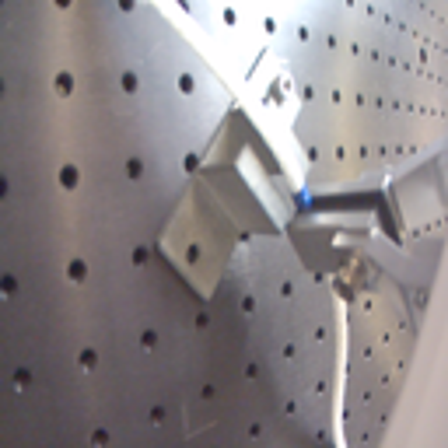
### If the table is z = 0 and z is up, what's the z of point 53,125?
0 millimetres.

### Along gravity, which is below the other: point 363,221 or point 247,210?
Point 247,210.

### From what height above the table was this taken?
126 millimetres.

